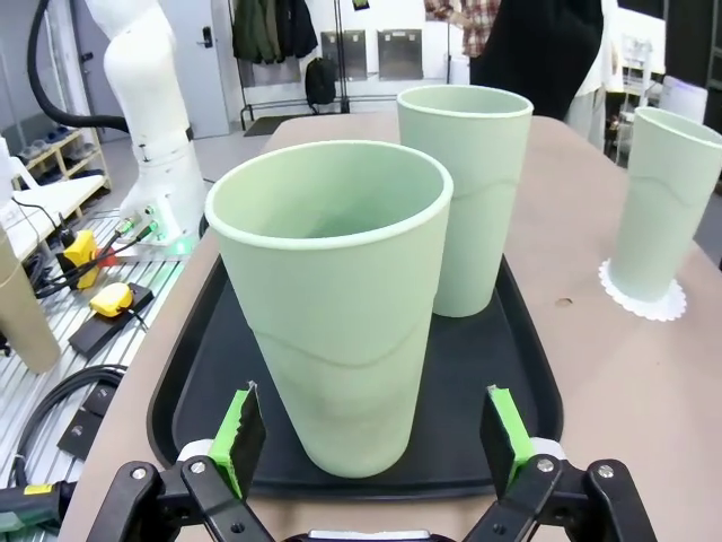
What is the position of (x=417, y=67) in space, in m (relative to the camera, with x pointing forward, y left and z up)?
(3.608, -0.559, 2.123)

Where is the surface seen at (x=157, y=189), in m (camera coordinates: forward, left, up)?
(0.635, 0.352, 0.163)

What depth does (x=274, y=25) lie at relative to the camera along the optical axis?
10.078 ft

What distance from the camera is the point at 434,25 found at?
3.32 metres

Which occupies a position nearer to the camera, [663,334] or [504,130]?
[504,130]

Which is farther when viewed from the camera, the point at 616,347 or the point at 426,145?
the point at 616,347

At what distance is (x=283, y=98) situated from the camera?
388.3 centimetres

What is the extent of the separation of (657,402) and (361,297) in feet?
0.81

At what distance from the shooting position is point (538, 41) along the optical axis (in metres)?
1.21

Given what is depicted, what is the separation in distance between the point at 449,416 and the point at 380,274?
15.6 centimetres

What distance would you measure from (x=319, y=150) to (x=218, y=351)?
187 mm

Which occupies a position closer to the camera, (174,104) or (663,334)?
(663,334)

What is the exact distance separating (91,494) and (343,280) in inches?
9.04

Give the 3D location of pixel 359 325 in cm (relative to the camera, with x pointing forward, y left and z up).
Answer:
(12.8, 0.1, -1.3)

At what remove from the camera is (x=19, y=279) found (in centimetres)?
40.2

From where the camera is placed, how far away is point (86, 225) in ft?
2.68

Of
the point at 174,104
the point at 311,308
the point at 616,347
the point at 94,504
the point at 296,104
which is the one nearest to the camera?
the point at 311,308

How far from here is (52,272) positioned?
1.994 ft

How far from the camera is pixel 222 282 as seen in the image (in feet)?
1.17

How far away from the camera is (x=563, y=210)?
17.28 inches

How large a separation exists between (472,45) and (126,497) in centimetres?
209.4

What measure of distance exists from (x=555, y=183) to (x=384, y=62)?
3.69 metres

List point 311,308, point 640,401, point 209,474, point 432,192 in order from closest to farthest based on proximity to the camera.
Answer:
point 209,474 → point 311,308 → point 432,192 → point 640,401
